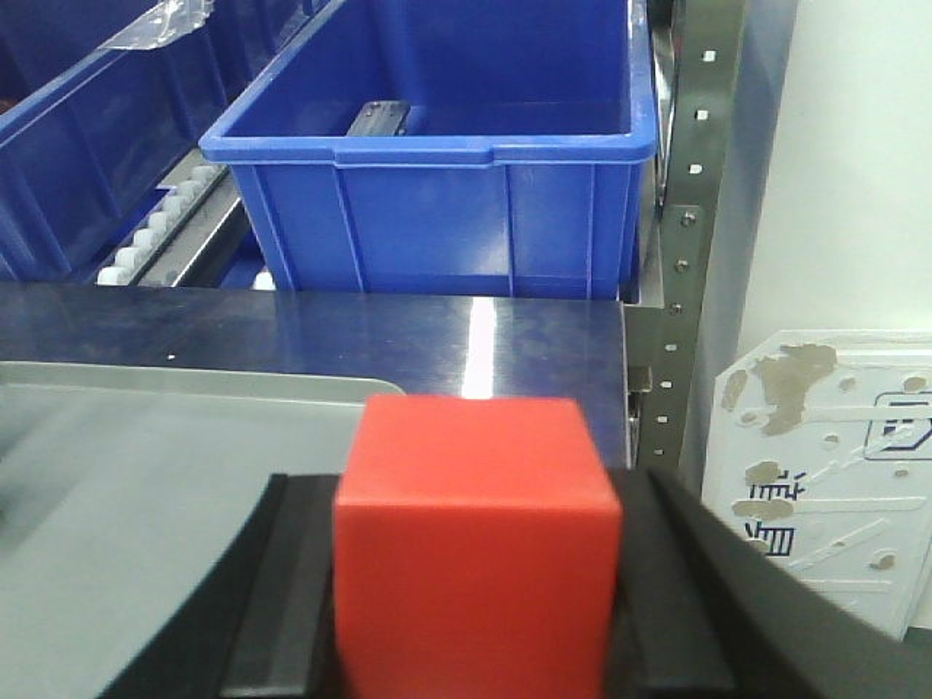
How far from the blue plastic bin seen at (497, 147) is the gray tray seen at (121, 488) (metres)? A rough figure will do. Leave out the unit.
0.33
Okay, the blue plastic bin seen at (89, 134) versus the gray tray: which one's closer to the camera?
gray tray
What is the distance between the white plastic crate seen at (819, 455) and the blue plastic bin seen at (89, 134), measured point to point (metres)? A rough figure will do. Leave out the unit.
0.90
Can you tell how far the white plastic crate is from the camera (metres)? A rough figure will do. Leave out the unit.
0.89
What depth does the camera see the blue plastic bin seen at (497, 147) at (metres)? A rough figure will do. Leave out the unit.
0.52
